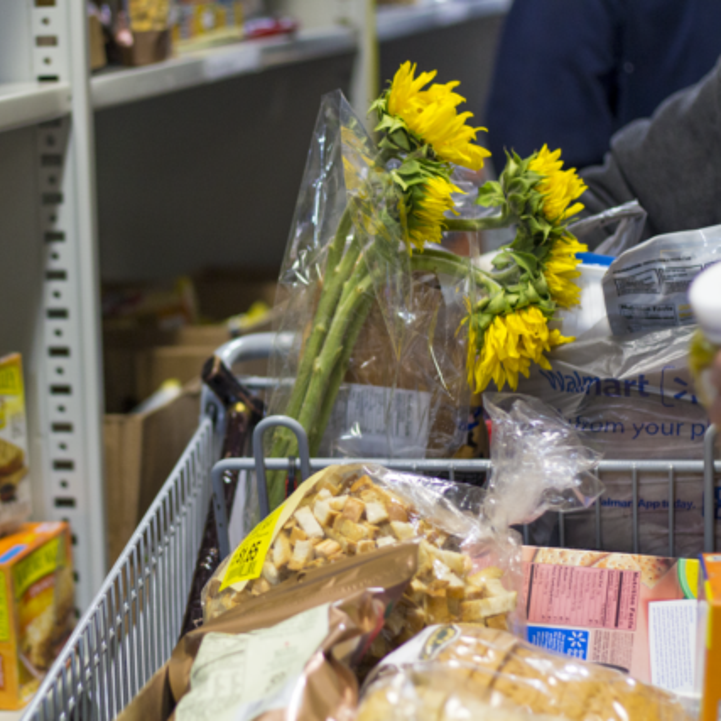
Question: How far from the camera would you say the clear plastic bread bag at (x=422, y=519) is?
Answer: 1.13 m

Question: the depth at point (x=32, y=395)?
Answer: 1.53 m

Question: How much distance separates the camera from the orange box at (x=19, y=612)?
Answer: 1.46 m

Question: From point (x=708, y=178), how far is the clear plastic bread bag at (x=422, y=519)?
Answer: 0.43 m

